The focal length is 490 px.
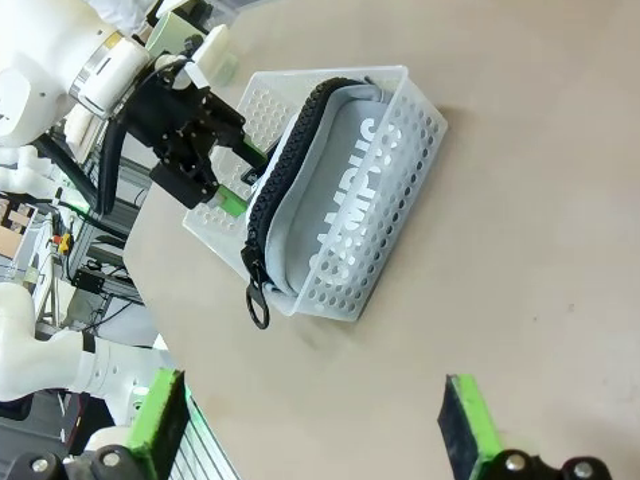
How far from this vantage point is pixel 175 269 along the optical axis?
0.739 m

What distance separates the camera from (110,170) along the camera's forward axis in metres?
0.464

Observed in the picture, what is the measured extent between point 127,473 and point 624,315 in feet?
0.888

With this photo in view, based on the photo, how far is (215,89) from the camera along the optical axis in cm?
89.6

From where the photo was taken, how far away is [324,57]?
24.13 inches

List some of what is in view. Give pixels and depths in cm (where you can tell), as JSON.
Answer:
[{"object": "pouch", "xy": [339, 198]}, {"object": "basket", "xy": [383, 250], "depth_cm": 40.5}]

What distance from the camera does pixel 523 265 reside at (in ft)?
1.022

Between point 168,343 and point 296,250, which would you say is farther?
point 168,343

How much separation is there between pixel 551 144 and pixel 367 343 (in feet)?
0.698

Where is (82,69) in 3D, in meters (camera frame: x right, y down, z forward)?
(-0.228, -0.166, 0.413)

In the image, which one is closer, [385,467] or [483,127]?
[385,467]

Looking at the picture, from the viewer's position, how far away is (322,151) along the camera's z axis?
0.403 metres

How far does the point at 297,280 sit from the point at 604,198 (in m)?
0.235

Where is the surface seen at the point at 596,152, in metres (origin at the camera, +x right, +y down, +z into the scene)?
(0.189, -0.058, 0.292)

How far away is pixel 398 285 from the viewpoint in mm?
391

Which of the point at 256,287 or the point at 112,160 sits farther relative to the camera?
the point at 112,160

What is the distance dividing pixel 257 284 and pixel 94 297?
2.412 meters

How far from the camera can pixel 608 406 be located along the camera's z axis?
0.235m
